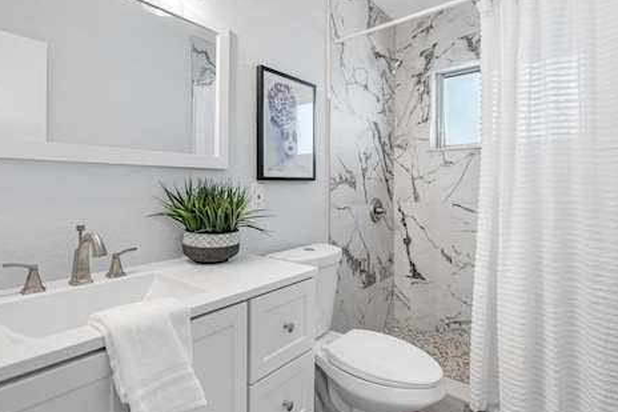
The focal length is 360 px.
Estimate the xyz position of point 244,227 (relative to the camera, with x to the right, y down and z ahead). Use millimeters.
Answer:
(-291, 91, 1588)

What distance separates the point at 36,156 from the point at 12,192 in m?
0.11

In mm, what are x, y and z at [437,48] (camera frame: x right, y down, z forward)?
(890, -1105, 2535)

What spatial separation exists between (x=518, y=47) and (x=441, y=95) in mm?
1020

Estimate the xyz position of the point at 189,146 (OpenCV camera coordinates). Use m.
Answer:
(-0.46, -0.23, 1.35)

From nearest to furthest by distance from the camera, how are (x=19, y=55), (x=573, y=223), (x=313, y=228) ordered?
(x=19, y=55) → (x=573, y=223) → (x=313, y=228)

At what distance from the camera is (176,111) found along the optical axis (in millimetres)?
1316

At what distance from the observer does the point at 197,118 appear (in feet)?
4.51

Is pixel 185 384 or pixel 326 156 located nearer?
pixel 185 384

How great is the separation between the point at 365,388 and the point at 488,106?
132 cm

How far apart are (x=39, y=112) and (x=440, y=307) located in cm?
254

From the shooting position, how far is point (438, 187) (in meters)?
2.59

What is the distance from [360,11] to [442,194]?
1.35m

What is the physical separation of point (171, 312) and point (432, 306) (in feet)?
7.34

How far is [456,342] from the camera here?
2.57m

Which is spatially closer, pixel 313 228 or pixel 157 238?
pixel 157 238

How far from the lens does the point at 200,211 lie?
4.16 ft

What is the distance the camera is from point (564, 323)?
5.04ft

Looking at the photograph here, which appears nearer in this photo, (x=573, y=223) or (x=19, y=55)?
(x=19, y=55)

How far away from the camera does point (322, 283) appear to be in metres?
1.68

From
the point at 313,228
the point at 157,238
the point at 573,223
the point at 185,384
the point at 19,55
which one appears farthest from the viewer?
the point at 313,228

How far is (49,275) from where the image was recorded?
3.31 ft

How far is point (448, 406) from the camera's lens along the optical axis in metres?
1.86
